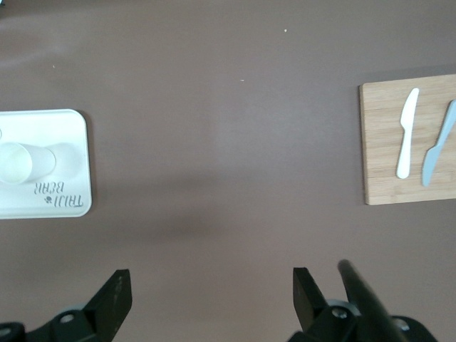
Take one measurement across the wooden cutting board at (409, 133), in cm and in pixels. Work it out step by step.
True size ≈ 23.7 cm
Edges: (407, 79), (413, 201)
Apparent size = sqrt((413 - 407)^2 + (201 - 79)^2) = 122 px
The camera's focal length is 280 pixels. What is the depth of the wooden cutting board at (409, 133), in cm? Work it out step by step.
Depth = focal length * true size / apparent size = 280 * 23.7 / 122 = 54.4 cm
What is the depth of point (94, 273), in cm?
58.8
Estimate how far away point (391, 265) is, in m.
0.565
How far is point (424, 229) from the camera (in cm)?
55.6
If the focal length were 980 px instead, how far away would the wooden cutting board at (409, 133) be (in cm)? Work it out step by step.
Depth = focal length * true size / apparent size = 980 * 23.7 / 122 = 190.4 cm
